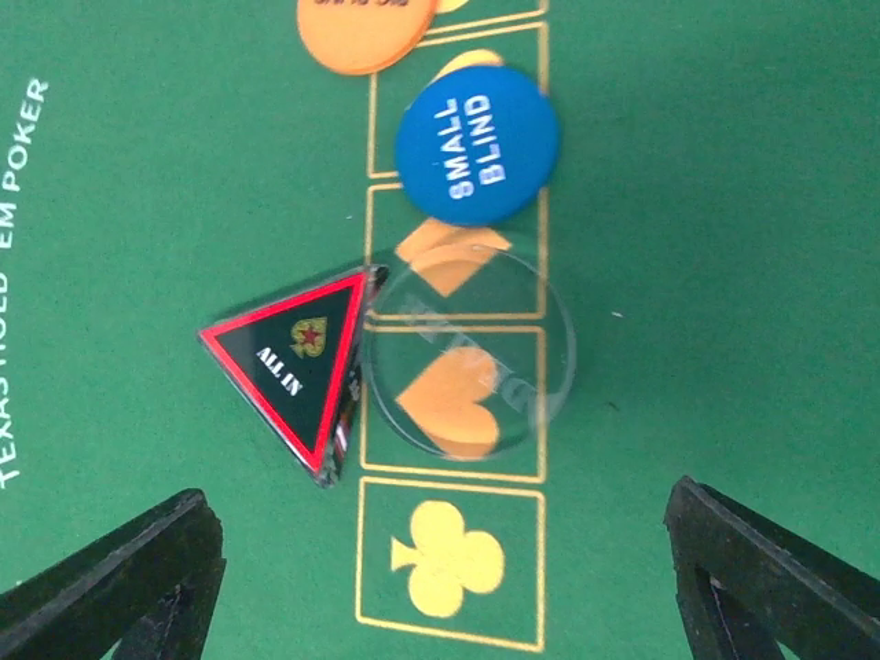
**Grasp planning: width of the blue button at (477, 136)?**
4.9 centimeters.

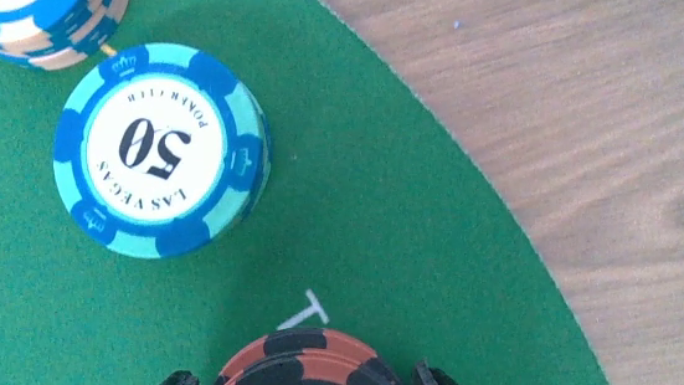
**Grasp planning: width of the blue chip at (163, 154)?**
3.9 centimeters.

